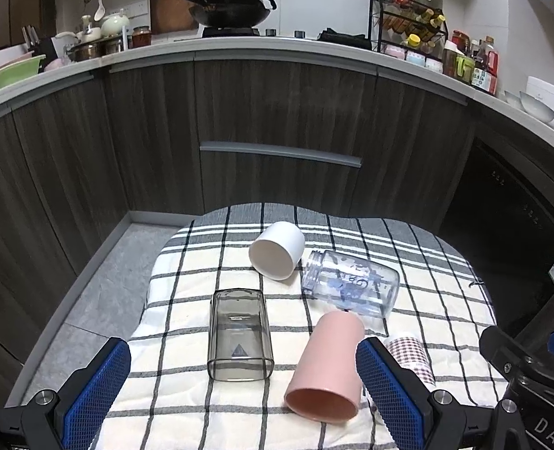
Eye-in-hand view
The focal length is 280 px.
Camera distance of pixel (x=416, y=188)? Somewhere near 38.4 in.
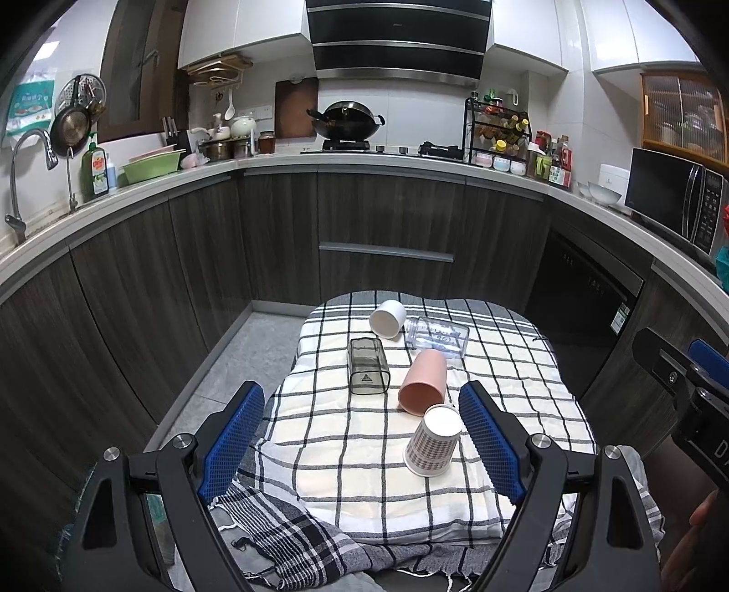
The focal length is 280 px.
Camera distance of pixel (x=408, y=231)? Somewhere near 44.4 in.
